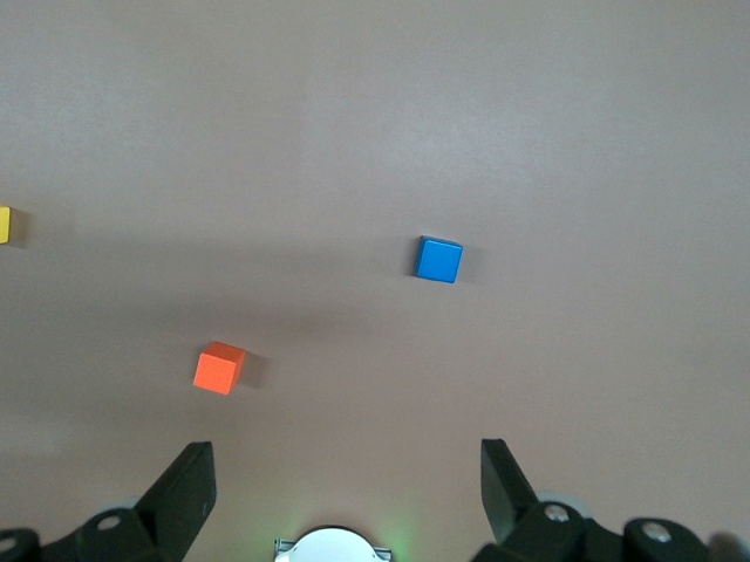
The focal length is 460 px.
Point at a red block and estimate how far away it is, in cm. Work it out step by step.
Position in the image: (219, 363)
Edge pixels: (212, 390), (226, 345)
Size in pixels = √((226 - 212)² + (390 - 345)²) = 47 px
Real size ≈ 6.3 cm
Distance = focal length · real size / size in pixels = 460 · 6.3 / 47 = 61.7 cm
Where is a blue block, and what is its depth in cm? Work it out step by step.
Position in the image: (438, 260)
Edge pixels: (417, 256), (459, 264)
Size in pixels = √((459 - 417)² + (264 - 256)²) = 43 px
Real size ≈ 5.4 cm
Distance = focal length · real size / size in pixels = 460 · 5.4 / 43 = 57.8 cm
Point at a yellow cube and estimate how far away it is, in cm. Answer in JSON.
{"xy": [4, 210], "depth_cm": 60.1}
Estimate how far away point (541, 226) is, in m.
0.619
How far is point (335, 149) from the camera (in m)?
0.599
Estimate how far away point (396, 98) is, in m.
0.585
